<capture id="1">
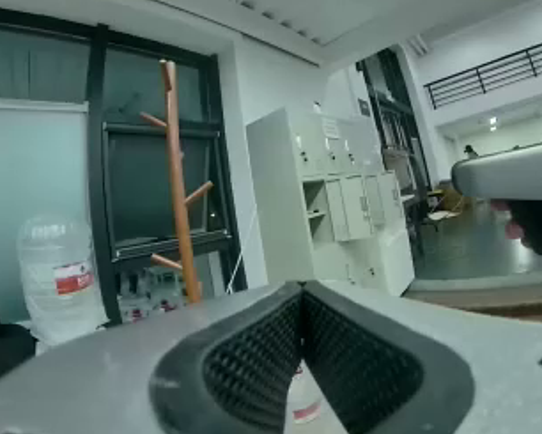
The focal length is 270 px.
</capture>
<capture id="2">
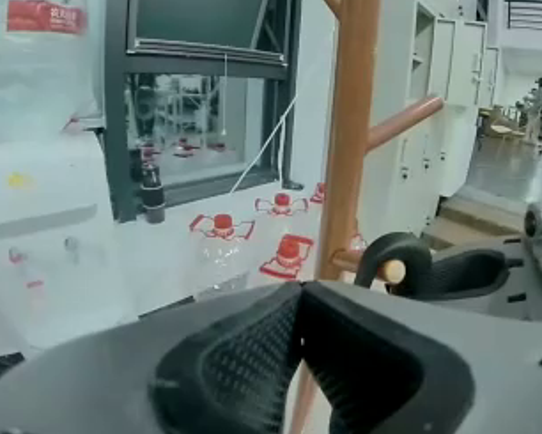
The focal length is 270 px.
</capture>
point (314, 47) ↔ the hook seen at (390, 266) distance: 1.4 meters.
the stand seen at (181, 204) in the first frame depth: 0.7 meters.
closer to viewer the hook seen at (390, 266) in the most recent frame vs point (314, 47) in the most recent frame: The hook seen at (390, 266) in the most recent frame.
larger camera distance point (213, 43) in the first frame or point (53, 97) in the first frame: Point (213, 43) in the first frame.
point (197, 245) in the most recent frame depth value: 1.0 meters.
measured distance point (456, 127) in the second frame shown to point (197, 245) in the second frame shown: 1.7 meters.
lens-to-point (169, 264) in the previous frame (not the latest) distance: 0.7 meters.
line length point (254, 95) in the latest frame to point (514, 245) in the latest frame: 1.8 meters.
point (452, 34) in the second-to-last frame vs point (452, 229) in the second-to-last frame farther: Point (452, 34) in the second-to-last frame.
